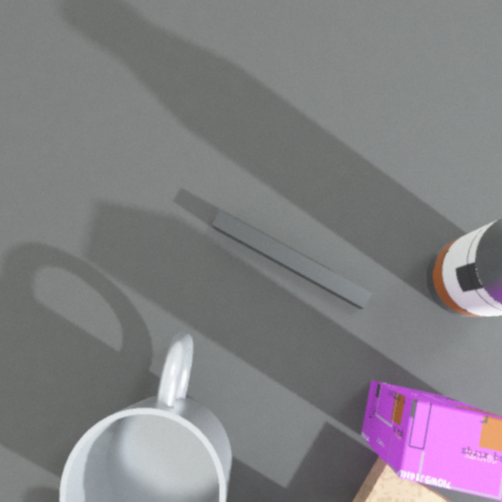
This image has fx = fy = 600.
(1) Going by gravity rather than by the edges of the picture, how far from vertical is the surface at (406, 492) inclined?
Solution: roughly 90 degrees
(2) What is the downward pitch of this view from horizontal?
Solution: roughly 82 degrees
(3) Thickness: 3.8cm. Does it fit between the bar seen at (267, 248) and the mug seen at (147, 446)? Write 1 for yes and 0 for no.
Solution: 1
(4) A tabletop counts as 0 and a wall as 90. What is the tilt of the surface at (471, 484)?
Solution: roughly 0 degrees
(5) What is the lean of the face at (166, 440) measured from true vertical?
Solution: roughly 90 degrees
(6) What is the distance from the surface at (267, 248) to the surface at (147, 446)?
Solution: roughly 14.1cm
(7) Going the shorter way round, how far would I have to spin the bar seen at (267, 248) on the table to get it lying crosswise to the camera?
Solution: roughly 29 degrees
